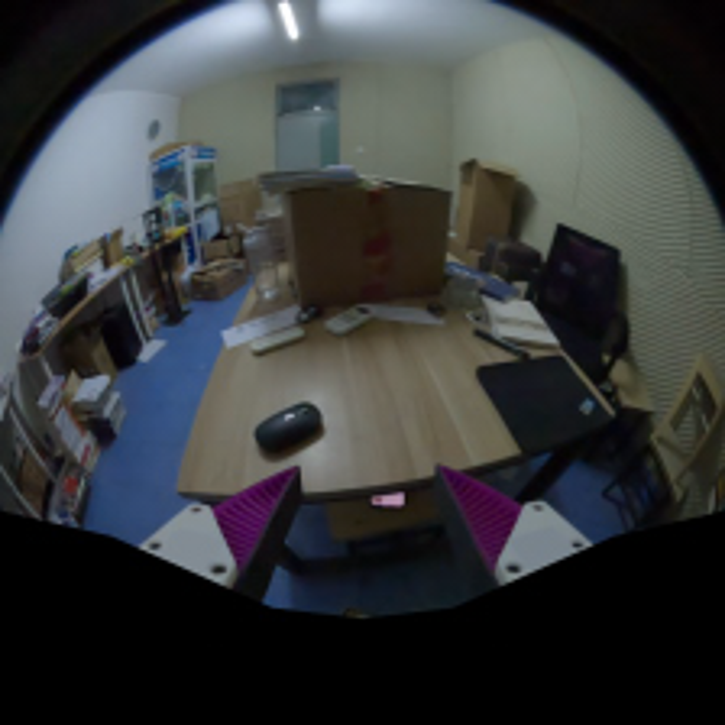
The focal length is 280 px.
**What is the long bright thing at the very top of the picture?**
It is a light on the ceiling.

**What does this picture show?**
A cluttered room with a wooden desk holding a computer mouse, a dark mat, papers and a big cardboard box, seen past two gripper fingers.

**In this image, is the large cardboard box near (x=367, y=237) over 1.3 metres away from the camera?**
no

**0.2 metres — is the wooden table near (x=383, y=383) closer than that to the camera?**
no

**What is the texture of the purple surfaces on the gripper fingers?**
Ridged, with parallel lines

